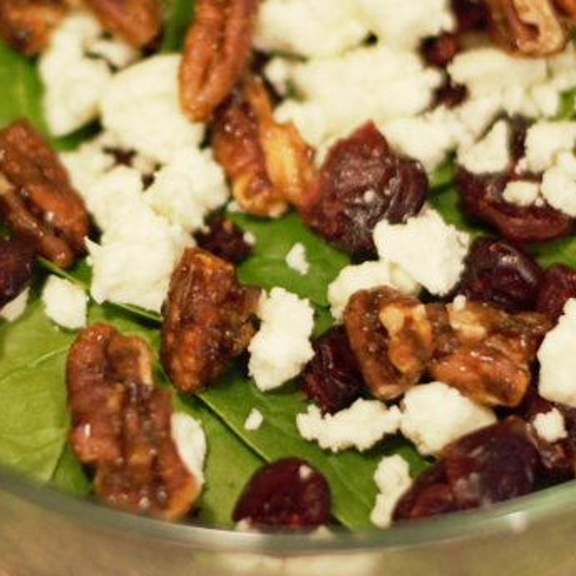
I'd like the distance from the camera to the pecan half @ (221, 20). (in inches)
12.9in.
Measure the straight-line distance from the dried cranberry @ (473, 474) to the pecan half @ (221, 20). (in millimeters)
Somewhere around 84mm.
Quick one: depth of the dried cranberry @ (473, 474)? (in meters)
I'd estimate 0.281m.
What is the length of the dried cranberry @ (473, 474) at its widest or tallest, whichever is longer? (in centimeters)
Maybe 2.0cm.
